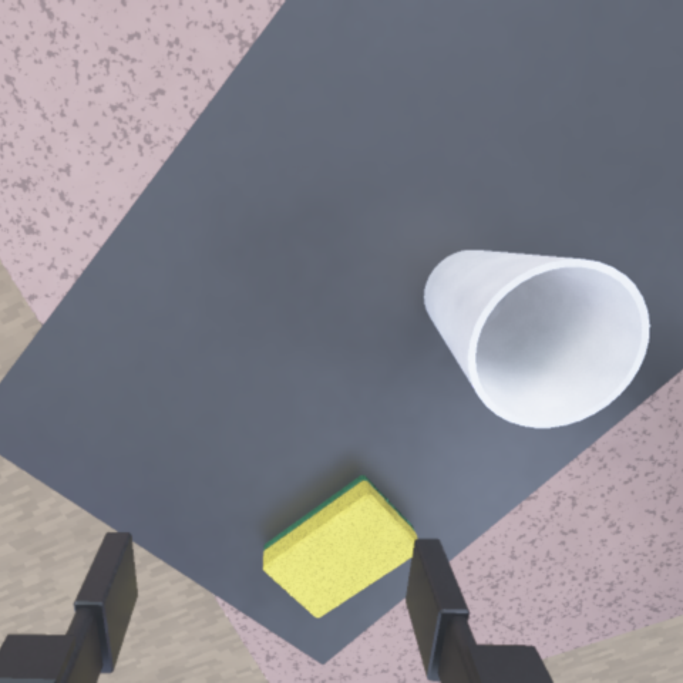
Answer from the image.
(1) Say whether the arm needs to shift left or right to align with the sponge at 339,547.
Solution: Should be right.
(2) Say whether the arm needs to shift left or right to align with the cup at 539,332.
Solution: Should be right.
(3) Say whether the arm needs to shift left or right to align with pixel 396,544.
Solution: Should be right.
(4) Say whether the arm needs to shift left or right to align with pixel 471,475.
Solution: Should be right.
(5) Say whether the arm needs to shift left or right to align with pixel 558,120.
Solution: Should be right.
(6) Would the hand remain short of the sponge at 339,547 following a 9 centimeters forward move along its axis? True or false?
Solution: true
